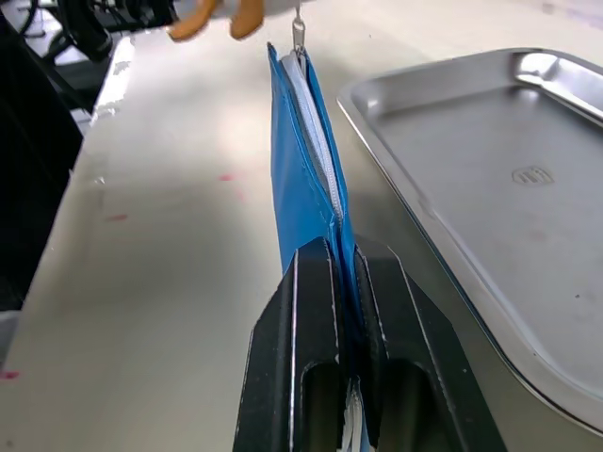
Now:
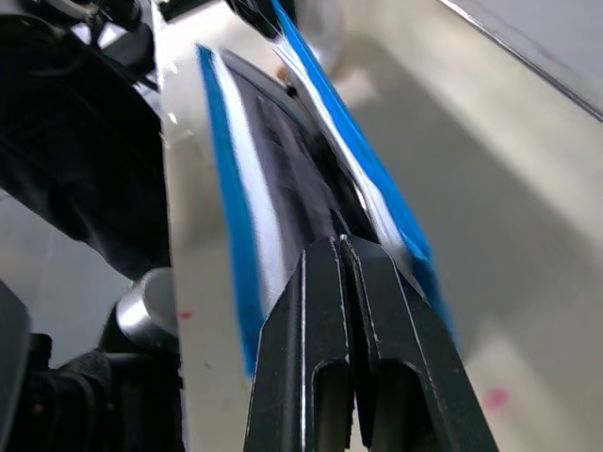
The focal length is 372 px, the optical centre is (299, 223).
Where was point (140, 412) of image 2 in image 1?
out of view
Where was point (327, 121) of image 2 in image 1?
moved
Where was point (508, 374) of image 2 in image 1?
out of view
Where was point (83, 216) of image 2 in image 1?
out of view
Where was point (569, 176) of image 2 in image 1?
hidden
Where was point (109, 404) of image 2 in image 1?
out of view
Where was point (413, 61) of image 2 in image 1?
hidden
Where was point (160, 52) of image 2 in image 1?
[105, 92]
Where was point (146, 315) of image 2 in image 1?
out of view
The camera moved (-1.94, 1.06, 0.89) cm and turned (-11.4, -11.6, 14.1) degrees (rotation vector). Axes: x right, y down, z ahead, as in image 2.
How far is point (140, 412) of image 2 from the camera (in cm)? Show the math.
Same point in image 1: out of view, so can't triangulate
Depth by eye ~ 28.9 cm
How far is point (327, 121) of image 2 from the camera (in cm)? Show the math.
Same point in image 1: it moved, so can't triangulate
Depth by eye ~ 13.5 cm
